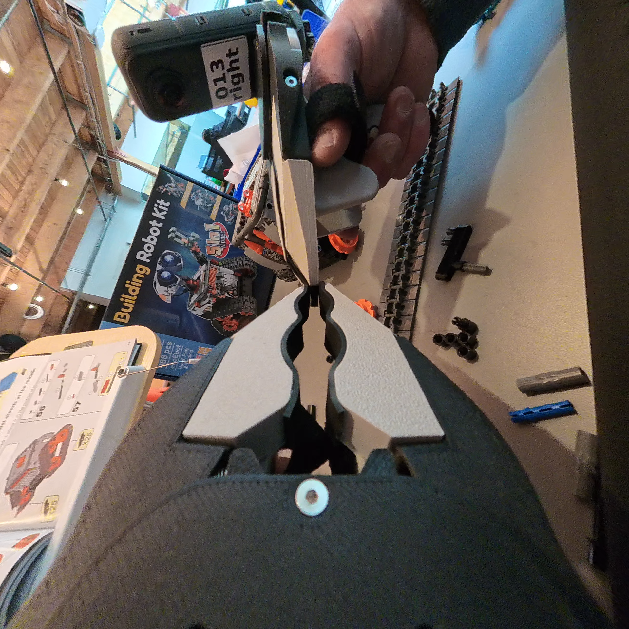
what is distance of the surface at (x=555, y=297) to the camera
A rough figure will do. 0.13 meters
How far is the surface at (x=390, y=71) from me, looking through this camera? A rough figure will do. 0.16 meters
What's the distance to the surface at (x=201, y=375) from the camera position? A rough figure will do. 0.08 meters
Compare the surface at (x=64, y=451) with the surface at (x=615, y=63): which one is closer to the camera? the surface at (x=615, y=63)
Could you tell me how far apart the surface at (x=201, y=375) and the surface at (x=615, y=63) really are? A rough figure will do. 0.22 meters
Determine whether the surface at (x=354, y=43) is located at a distance greater than 0.3 meters from the camera. Yes or no? no
How far is the surface at (x=457, y=265) from where the picture was taken? A rough figure will do. 0.17 meters
